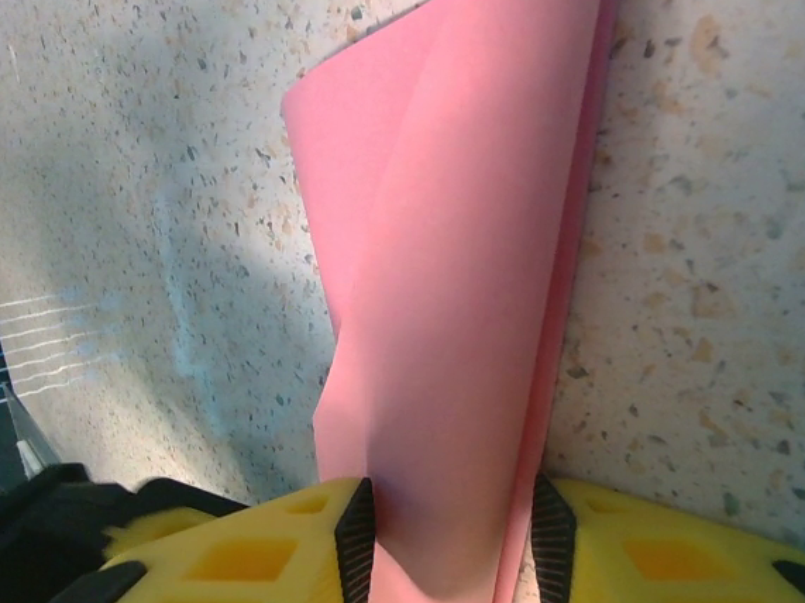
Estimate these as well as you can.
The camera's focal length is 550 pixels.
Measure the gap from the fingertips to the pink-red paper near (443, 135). About 6.0 centimeters
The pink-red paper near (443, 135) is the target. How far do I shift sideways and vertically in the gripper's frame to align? Left: 0.2 centimeters, up: 5.9 centimeters
